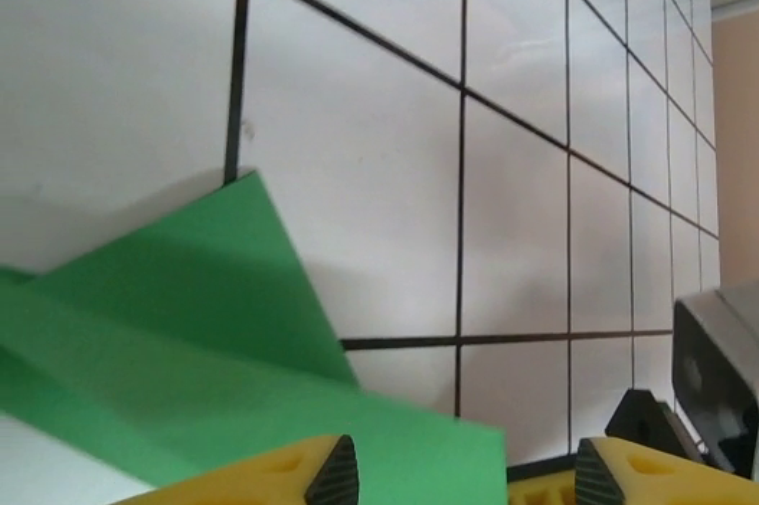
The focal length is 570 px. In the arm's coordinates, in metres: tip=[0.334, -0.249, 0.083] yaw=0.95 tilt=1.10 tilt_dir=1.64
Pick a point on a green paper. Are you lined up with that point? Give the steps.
Green paper: pixel (212, 409)
Where the gripper would land if it went straight down: (233, 426)
Error right in the picture ≈ -0.004 m
Error up in the picture ≈ 0.004 m
Picture right, in the arm's axes = (cos(yaw), sin(yaw)) = (cos(0.95), sin(0.95)) = (0.582, 0.813)
Picture up, in the arm's axes = (-sin(yaw), cos(yaw)) = (-0.813, 0.582)
Move = error right × picture right + error up × picture up = -0.004 × (0.582, 0.813) + 0.004 × (-0.813, 0.582) = (-0.006, -0.001) m
New position = tip + move = (0.334, -0.249) + (-0.006, -0.001) = (0.328, -0.250) m
Length of the move = √((-0.006)² + (-0.001)²) = 0.006 m
Lined up (within 0.02 m)? 0.006 < 0.02, so yes
